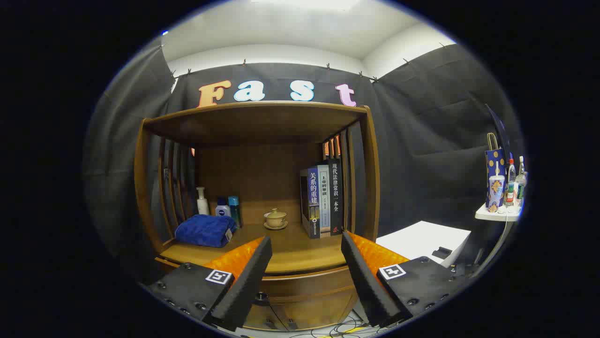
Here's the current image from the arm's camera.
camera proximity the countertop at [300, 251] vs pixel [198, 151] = countertop at [300, 251]
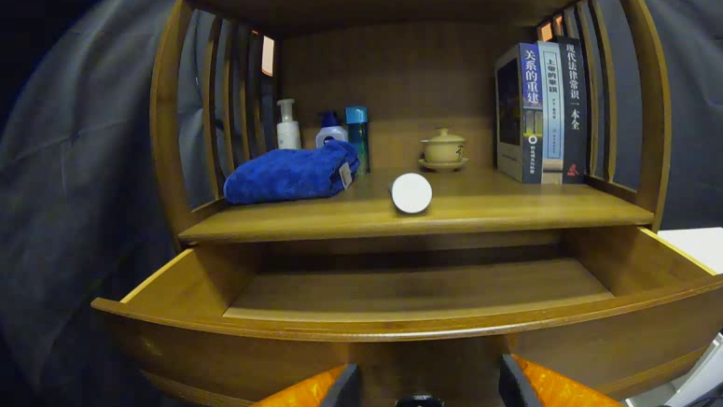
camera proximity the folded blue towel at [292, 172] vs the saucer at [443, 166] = folded blue towel
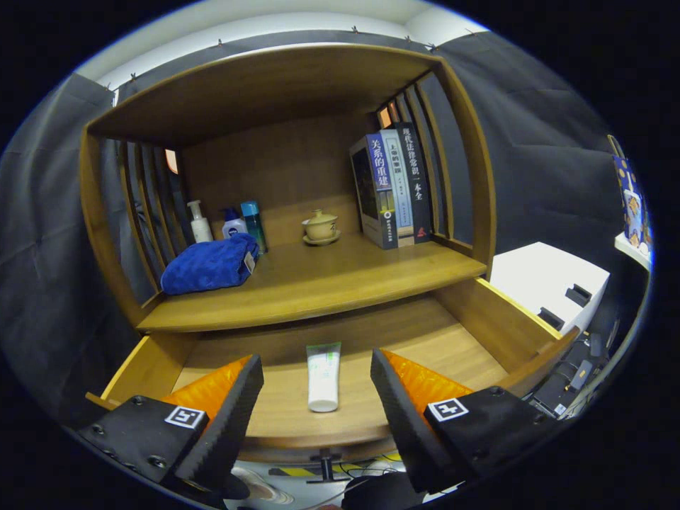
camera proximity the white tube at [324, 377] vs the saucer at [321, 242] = white tube
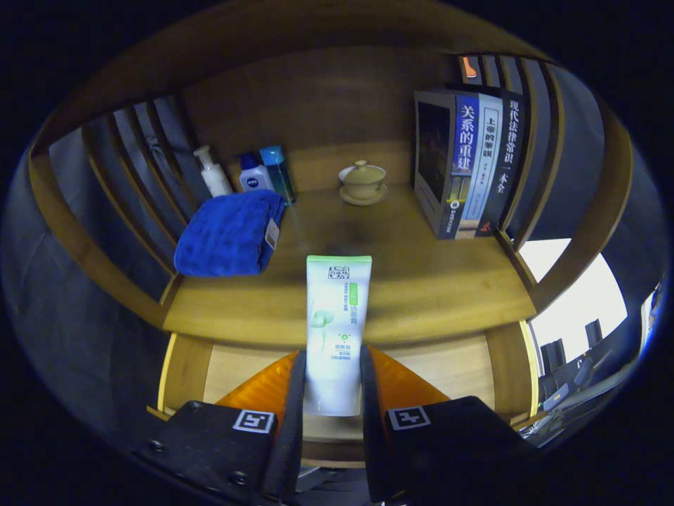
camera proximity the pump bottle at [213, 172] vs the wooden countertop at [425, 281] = wooden countertop
